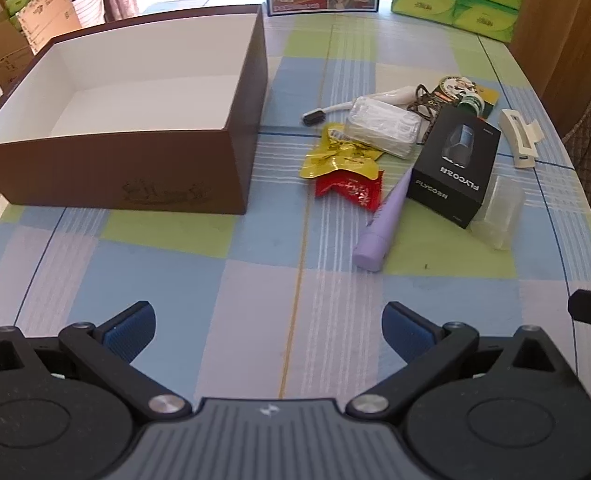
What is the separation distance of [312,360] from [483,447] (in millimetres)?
238

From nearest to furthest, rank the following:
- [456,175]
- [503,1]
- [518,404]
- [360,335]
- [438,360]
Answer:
[518,404]
[438,360]
[360,335]
[456,175]
[503,1]

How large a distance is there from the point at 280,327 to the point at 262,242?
8.6 cm

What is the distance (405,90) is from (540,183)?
0.223 m

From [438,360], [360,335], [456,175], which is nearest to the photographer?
[438,360]

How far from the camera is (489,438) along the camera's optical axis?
4.8 centimetres

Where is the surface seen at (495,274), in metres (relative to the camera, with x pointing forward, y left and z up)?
(0.310, -0.203, -0.037)

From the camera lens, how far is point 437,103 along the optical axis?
1.353ft

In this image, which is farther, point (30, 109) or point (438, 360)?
point (30, 109)

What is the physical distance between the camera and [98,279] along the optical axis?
0.309 metres

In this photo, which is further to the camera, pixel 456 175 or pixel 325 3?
pixel 325 3

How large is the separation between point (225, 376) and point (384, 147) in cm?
29.2

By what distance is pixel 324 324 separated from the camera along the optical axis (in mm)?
291

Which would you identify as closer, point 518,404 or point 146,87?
point 518,404

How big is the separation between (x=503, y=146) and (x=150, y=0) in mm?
1680

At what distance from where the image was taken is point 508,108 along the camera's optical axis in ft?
1.424

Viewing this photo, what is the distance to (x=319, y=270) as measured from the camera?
318 mm

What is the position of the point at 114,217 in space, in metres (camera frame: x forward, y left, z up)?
(0.347, 0.199, 0.023)

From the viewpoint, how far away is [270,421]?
0.057 metres

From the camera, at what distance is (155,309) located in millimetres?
295

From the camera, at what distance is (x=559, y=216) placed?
1.122 feet

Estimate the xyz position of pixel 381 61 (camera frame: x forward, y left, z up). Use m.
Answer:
(0.483, -0.140, 0.277)

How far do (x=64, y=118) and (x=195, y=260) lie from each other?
0.359 m
